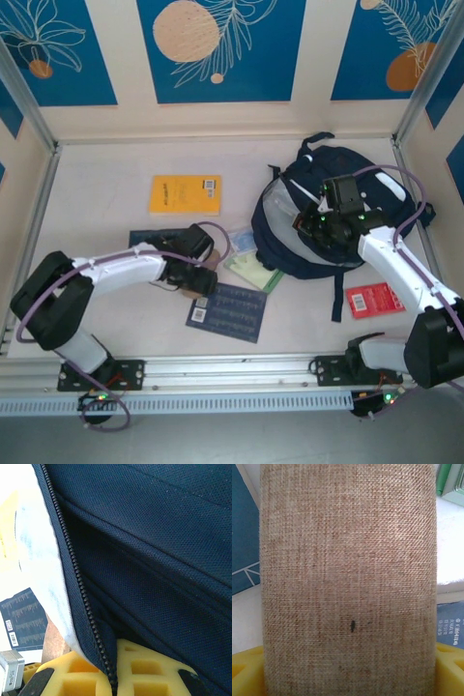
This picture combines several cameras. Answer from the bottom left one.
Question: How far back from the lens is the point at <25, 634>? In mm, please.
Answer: 407 mm, roughly.

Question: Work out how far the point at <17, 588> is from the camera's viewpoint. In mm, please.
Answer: Roughly 419 mm.

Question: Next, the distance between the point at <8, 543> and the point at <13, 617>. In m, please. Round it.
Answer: ~0.17 m

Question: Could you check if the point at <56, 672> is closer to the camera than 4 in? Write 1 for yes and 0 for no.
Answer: 1

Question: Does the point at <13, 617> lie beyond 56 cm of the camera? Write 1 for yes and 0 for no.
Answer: 0

